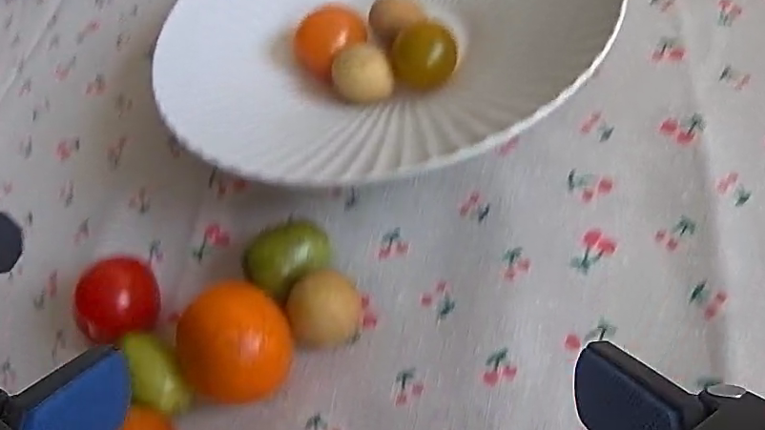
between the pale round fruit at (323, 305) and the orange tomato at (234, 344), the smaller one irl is the pale round fruit.
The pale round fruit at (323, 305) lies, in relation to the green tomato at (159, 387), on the right side of it in the image.
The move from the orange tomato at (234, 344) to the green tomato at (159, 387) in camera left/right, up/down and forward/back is 3.0 cm to the left, 2.0 cm down and 1.2 cm forward.
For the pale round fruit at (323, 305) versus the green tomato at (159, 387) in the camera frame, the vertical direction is up.
